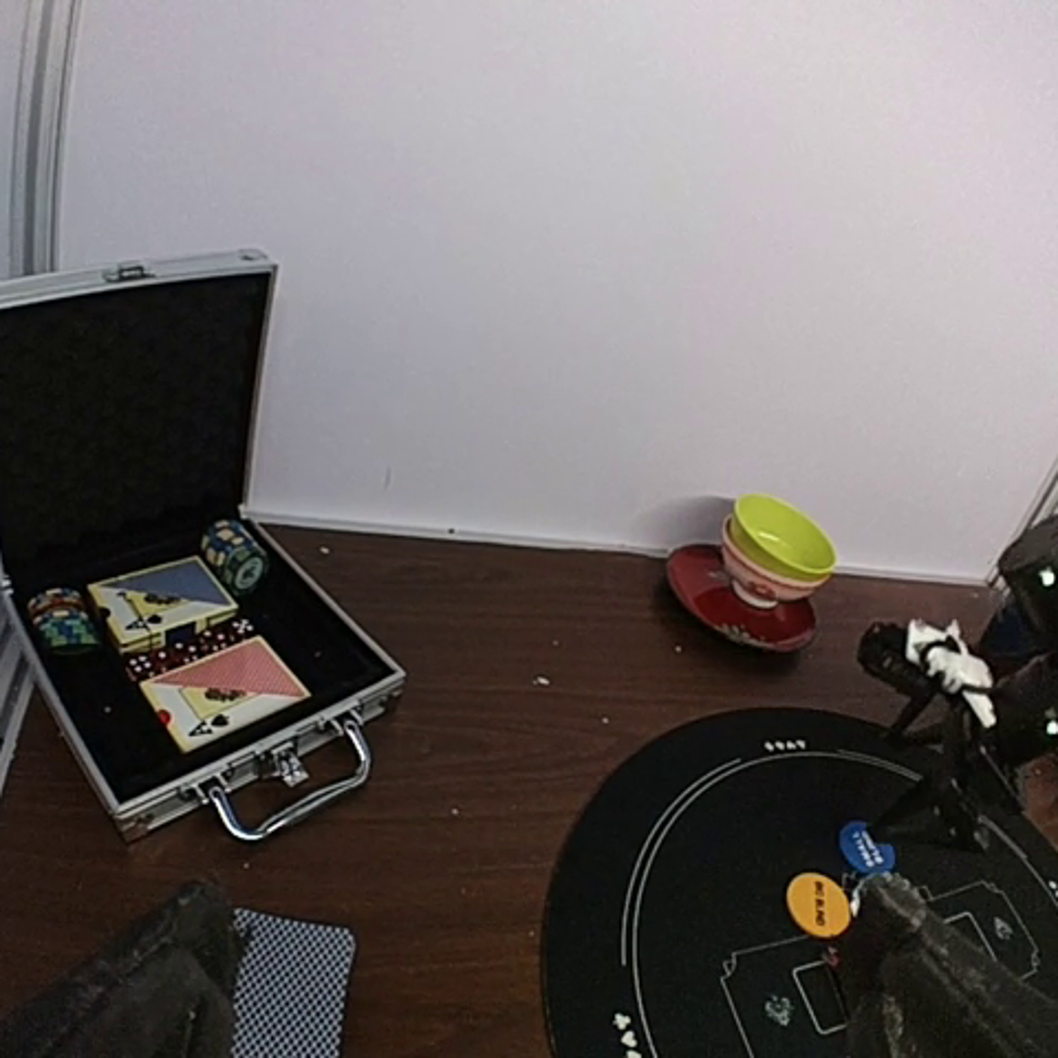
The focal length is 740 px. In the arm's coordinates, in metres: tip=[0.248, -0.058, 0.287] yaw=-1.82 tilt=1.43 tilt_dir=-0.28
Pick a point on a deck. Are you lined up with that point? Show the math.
Deck: at (289, 979)
Where the gripper would land if it went straight down: below the image
Gap right in the image ≈ -0.057 m
Gap up in the image ≈ 0.093 m
Image right, in the arm's axes = (cos(yaw), sin(yaw)) = (cos(-1.82), sin(-1.82)) = (-0.247, -0.969)
Image up, in the arm's axes = (-sin(yaw), cos(yaw)) = (0.969, -0.247)
Move = gap right × image right + gap up × image up = -0.057 × (-0.247, -0.969) + 0.093 × (0.969, -0.247) = (0.104, 0.032) m
Goal = tip + move = (0.248, -0.058) + (0.104, 0.032) = (0.352, -0.026) m
Length of the move = √(0.104² + 0.032²) = 0.109 m
Lined up (within 0.02 m)? 0.109 ≥ 0.02, so no
